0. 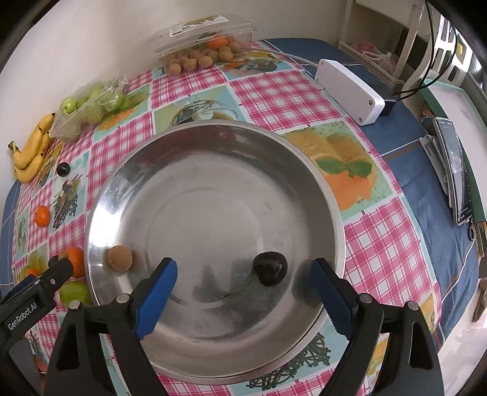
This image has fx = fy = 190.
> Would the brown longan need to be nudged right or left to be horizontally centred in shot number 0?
right
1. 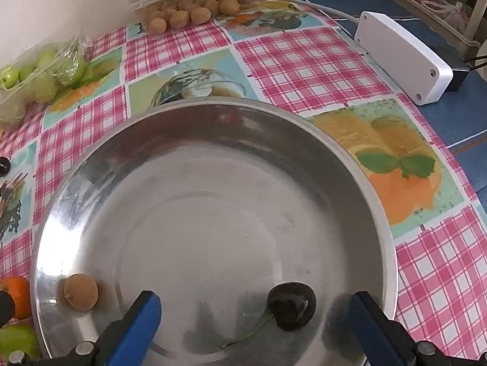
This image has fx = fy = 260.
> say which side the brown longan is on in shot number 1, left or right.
left
